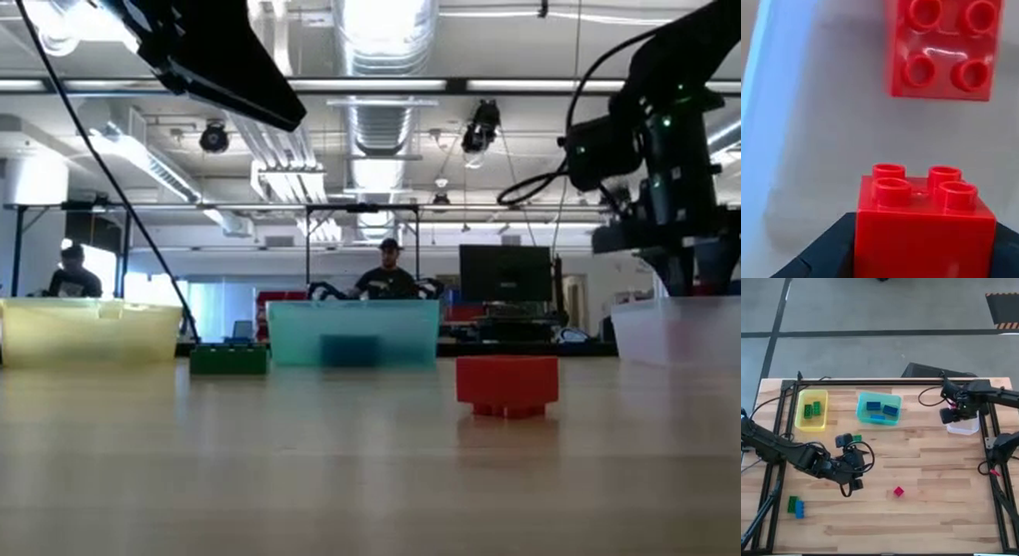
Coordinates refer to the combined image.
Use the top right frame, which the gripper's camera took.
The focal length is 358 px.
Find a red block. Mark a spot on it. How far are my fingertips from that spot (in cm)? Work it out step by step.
Where the fingertips would meet: pixel (922, 232), depth ≈ 10.9 cm
Red block: pixel (924, 234), depth ≈ 8.3 cm
Ahead = object depth − fingertip depth = 8.3 − 10.9 = -2.6 cm
Right of the fingertips ≈ -0.2 cm
Down from the fingertips ≈ -0.4 cm
Total distance = √(ahead² + right² + down²) = √((-2.6)² + (-0.2)² + (-0.4)²) = 2.6 cm
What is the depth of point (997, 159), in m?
0.166
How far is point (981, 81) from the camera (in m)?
0.114
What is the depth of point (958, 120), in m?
0.160
